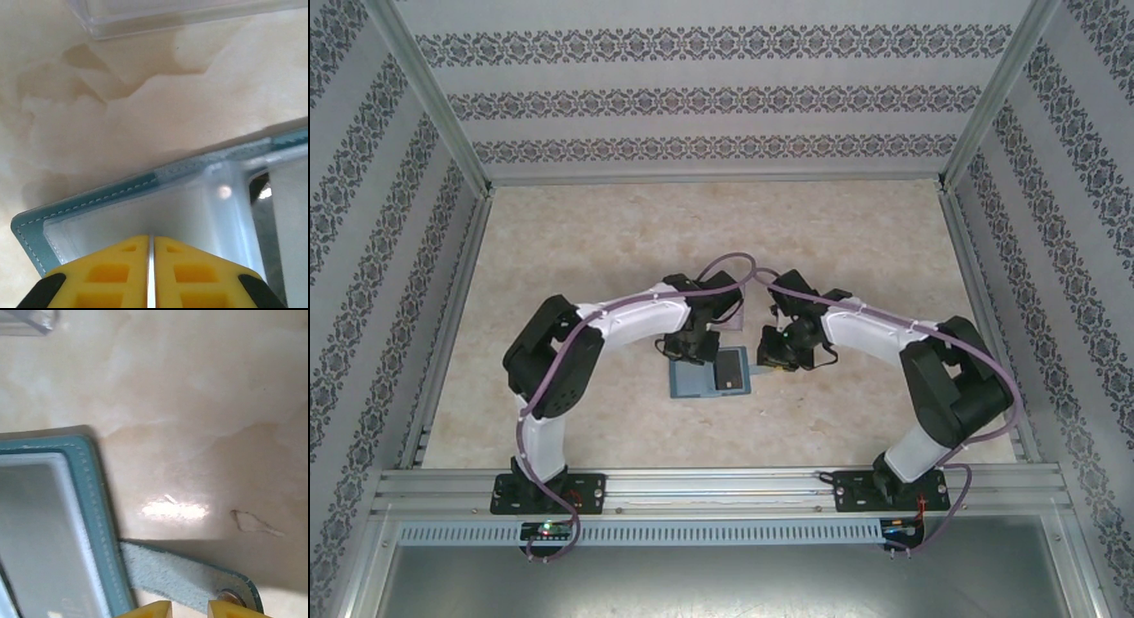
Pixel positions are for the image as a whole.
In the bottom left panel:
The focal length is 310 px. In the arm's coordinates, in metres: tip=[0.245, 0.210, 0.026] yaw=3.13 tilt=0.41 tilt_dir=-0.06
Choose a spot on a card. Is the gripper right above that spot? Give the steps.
Card: pixel (33, 534)
Where the gripper would land: (207, 584)
Gap right in the picture: about -0.070 m
Gap up in the picture: about 0.008 m
Picture right, in the arm's axes = (cos(yaw), sin(yaw)) = (cos(3.13), sin(3.13)) = (-1.000, 0.012)
Picture up, in the arm's axes = (-sin(yaw), cos(yaw)) = (-0.012, -1.000)
Move = gap right * picture right + gap up * picture up = -0.070 * (-1.000, 0.012) + 0.008 * (-0.012, -1.000) = (0.070, -0.009) m
Goal = tip + move = (0.245, 0.210) + (0.070, -0.009) = (0.315, 0.201) m
Distance to move = sqrt(0.070^2 + (-0.009)^2) = 0.071 m
Lined up (within 0.02 m)? 0.071 >= 0.02, so no
